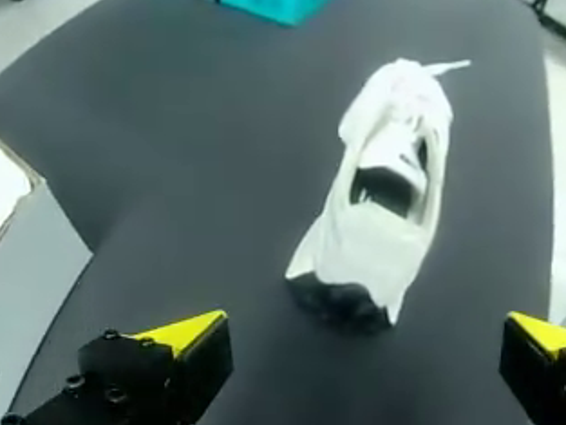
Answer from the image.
Question: How far off is point (x=283, y=351) from whoever took this picture?
Answer: Approx. 268 millimetres

Question: How far off is point (x=348, y=357) from whoever took this picture?
Answer: Approx. 270 millimetres

Question: How far off is point (x=192, y=248) from whoever took this picture?
Answer: Approx. 304 millimetres

Question: How far off is point (x=561, y=84) from whoever took this picture?
Answer: Approx. 1928 millimetres

Question: How far off is point (x=415, y=339) from whoever took this picture?
Answer: Approx. 281 millimetres

Question: How far off is point (x=84, y=246) from whoever took this picture?
Answer: Approx. 275 millimetres

